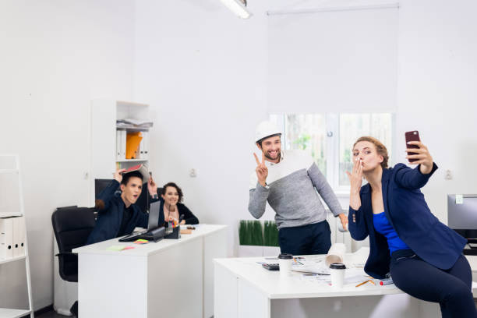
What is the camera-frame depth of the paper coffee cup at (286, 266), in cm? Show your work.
Edges: (285, 253), (285, 277)
Real size parallel to the image plane ≈ 12.0 cm
Size in pixels = 277 - 253 = 24 px
Focal length ≈ 470 px
Depth = focal length * real size / size in pixels = 470 * 12.0 / 24 = 235.0 cm
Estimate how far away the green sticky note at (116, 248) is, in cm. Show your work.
Edges: (108, 248), (124, 248)
Real size parallel to the image plane ≈ 10.7 cm
Size in pixels = 124 - 108 = 16 px
Depth = focal length * real size / size in pixels = 470 * 10.7 / 16 = 314.3 cm
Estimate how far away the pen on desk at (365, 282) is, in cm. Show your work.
Edges: (355, 286), (374, 282)
Real size parallel to the image plane ≈ 9.4 cm
Size in pixels = sqrt((374 - 355)^2 + (286 - 282)^2) = 19 px
Depth = focal length * real size / size in pixels = 470 * 9.4 / 19 = 232.5 cm
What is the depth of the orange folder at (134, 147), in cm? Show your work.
Edges: (134, 132), (132, 159)
Real size parallel to the image plane ≈ 29.0 cm
Size in pixels = sqrt((134 - 132)^2 + (159 - 132)^2) = 27 px
Depth = focal length * real size / size in pixels = 470 * 29.0 / 27 = 504.8 cm
